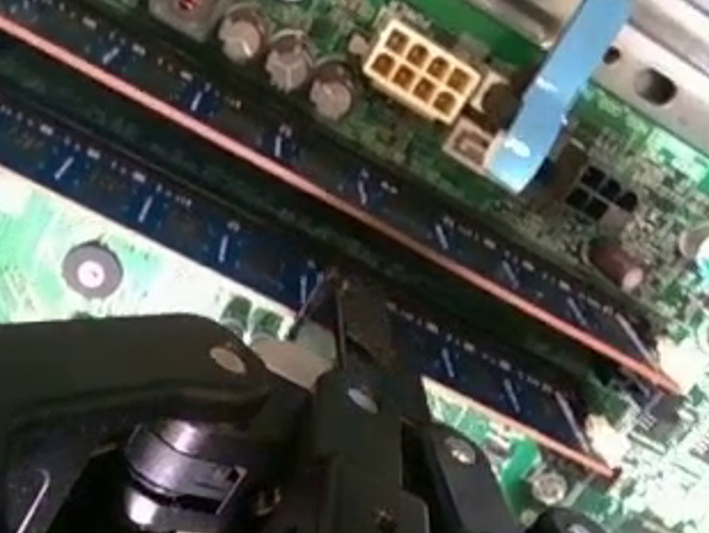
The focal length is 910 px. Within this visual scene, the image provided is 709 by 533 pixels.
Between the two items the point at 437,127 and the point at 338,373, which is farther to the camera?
the point at 437,127

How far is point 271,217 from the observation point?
178 millimetres

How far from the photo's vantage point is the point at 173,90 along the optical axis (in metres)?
0.150

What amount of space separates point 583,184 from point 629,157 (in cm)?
1.8

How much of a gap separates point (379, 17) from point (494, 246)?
4.6 cm

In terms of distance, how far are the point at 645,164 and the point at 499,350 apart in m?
0.046

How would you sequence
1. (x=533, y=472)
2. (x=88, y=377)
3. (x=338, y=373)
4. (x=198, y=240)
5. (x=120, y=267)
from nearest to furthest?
(x=88, y=377) < (x=338, y=373) < (x=198, y=240) < (x=120, y=267) < (x=533, y=472)

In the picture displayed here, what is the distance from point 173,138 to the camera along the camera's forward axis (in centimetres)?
17.2

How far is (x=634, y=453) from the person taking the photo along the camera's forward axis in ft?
0.684

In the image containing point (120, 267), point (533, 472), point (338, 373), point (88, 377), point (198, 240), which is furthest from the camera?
point (533, 472)

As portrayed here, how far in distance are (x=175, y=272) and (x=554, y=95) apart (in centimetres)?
8.1

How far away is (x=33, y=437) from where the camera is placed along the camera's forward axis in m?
0.083

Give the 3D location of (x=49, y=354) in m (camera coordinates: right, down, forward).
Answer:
(-0.031, 0.009, 0.092)

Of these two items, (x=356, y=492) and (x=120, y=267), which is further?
(x=120, y=267)

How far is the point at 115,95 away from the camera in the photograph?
0.542 feet

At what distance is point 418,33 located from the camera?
0.158m

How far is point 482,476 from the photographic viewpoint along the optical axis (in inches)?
4.66

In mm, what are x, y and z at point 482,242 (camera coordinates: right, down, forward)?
(24, -4, 170)

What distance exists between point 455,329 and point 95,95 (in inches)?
3.22

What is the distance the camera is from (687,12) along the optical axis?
0.187 m

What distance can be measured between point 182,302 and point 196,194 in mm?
27

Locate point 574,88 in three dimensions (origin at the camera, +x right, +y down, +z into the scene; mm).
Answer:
(37, -29, 157)

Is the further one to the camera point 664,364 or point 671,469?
point 671,469
